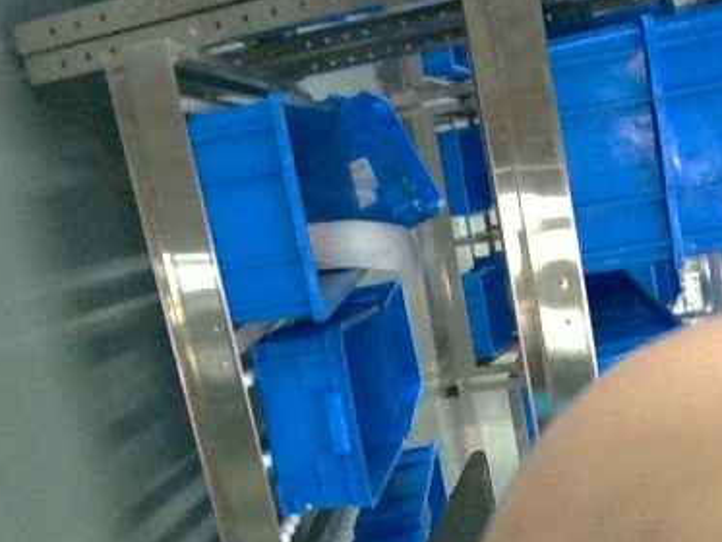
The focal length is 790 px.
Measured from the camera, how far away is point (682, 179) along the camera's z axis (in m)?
1.033

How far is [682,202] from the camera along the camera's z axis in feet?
3.417

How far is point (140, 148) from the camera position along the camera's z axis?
47.36 inches

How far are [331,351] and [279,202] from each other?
259mm

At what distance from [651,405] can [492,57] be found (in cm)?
100.5

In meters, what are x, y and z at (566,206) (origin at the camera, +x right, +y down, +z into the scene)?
(0.276, -0.087, 1.027)

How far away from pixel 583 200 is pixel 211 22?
0.656 m

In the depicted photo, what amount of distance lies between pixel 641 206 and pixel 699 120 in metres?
0.138

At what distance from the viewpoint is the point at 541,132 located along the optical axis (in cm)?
102.5

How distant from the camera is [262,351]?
4.345 feet

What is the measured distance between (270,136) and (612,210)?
0.510 meters

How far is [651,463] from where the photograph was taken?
0.232 ft

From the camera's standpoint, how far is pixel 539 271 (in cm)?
105.2

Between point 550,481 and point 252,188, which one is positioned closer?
point 550,481

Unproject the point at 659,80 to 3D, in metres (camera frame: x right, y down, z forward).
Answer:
(0.397, -0.255, 1.004)

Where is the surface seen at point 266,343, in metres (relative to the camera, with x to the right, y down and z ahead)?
(-0.156, 0.123, 1.335)

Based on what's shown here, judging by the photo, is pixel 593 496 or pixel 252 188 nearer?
pixel 593 496

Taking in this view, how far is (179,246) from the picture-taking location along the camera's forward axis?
1.227 meters

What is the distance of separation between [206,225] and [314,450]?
42.0 cm

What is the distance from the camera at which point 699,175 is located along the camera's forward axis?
1.028m
